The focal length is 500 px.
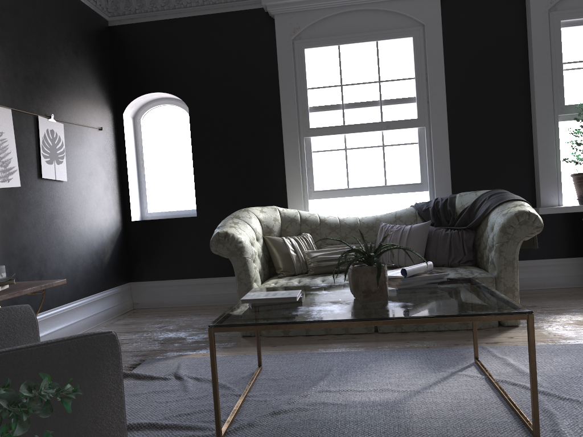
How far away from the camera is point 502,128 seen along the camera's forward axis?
5648mm

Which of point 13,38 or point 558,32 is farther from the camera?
point 558,32

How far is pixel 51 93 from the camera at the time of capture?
4.84m

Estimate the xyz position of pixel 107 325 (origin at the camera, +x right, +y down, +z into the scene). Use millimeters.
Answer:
(-1941, 1024, 5319)

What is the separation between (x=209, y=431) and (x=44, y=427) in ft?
4.76

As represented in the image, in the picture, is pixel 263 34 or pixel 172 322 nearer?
pixel 172 322

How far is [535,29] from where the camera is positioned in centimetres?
543

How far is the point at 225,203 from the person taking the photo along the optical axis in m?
6.06

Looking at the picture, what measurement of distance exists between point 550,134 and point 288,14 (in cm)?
317

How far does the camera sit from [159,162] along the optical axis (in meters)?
6.49

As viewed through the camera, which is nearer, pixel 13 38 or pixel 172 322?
pixel 13 38

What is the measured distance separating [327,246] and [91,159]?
9.00ft

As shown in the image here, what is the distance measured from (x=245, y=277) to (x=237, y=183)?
1940 mm

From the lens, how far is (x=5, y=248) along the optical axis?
4062 mm

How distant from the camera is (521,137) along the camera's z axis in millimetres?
5625

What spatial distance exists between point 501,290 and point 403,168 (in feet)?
6.84

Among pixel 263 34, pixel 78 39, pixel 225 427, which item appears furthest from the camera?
pixel 263 34

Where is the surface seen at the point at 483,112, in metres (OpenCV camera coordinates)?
(2.16, -1.30, 5.66)

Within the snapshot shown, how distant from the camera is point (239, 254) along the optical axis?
4366mm

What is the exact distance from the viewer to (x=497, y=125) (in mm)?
5651

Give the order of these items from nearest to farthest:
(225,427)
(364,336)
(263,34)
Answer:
(225,427) < (364,336) < (263,34)

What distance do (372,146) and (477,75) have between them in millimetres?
1402

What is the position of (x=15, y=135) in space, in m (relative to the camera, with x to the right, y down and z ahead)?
(-2.34, -0.79, 4.28)
